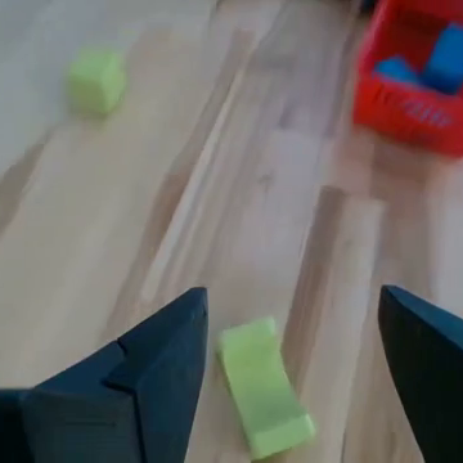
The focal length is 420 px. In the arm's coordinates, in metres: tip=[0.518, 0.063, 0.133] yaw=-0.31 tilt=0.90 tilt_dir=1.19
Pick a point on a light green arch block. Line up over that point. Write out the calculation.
Light green arch block: pixel (261, 392)
Spot straight below the gripper: (259, 389)
Offset right in the image ≈ 0.001 m
Offset up in the image ≈ -0.002 m
Image right, in the arm's axes = (cos(yaw), sin(yaw)) = (cos(-0.31), sin(-0.31)) = (0.952, -0.305)
Image up, in the arm's axes = (-sin(yaw), cos(yaw)) = (0.305, 0.952)
Move = offset right × image right + offset up × image up = 0.001 × (0.952, -0.305) + (-0.002) × (0.305, 0.952) = (0.000, -0.002) m
Target = tip + move = (0.518, 0.063) + (0.000, -0.002) = (0.518, 0.061) m
Distance to move = √(0.000² + (-0.002)²) = 0.002 m
Lined up already (within 0.02 m)? 0.002 < 0.02, so yes
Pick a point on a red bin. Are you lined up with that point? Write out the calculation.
Red bin: pixel (436, 118)
Spot straight below the gripper: (259, 389)
Offset right in the image ≈ 0.119 m
Offset up in the image ≈ 0.173 m
Image right, in the arm's axes = (cos(yaw), sin(yaw)) = (cos(-0.31), sin(-0.31)) = (0.952, -0.305)
Image up, in the arm's axes = (-sin(yaw), cos(yaw)) = (0.305, 0.952)
Move = offset right × image right + offset up × image up = 0.119 × (0.952, -0.305) + 0.173 × (0.305, 0.952) = (0.166, 0.128) m
Target = tip + move = (0.518, 0.063) + (0.166, 0.128) = (0.684, 0.191) m
Distance to move = √(0.166² + 0.128²) = 0.210 m
Lined up (within 0.02 m)? 0.210 ≥ 0.02, so no
